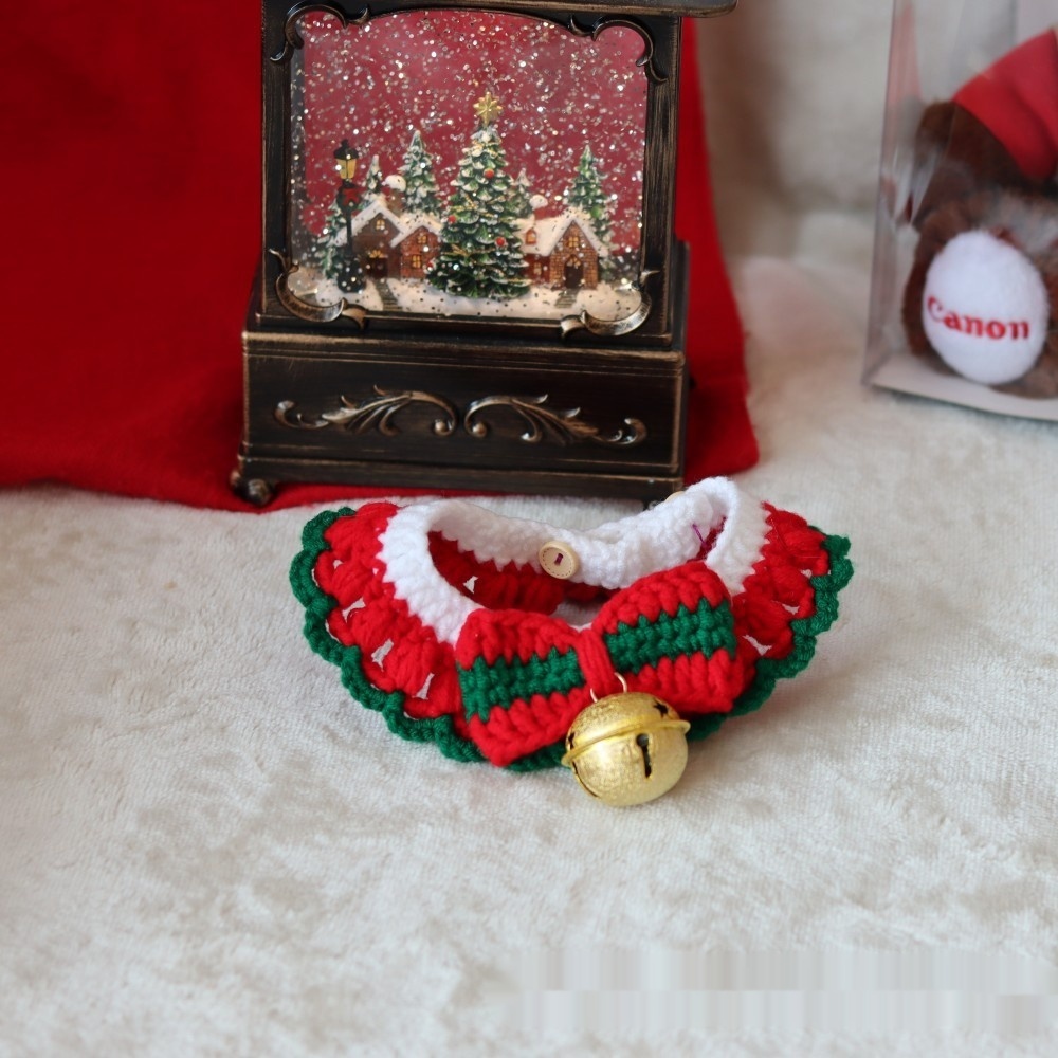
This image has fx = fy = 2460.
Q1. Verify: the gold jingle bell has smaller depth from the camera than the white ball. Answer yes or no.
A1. yes

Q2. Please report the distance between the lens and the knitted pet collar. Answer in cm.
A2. I'd say 66.8 cm.

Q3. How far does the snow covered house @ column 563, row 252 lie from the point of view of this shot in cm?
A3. Somewhere near 69.9 cm.

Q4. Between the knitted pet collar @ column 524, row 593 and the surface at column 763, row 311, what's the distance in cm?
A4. Looks like 22.3 cm.

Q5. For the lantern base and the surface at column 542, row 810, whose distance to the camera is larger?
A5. The lantern base.

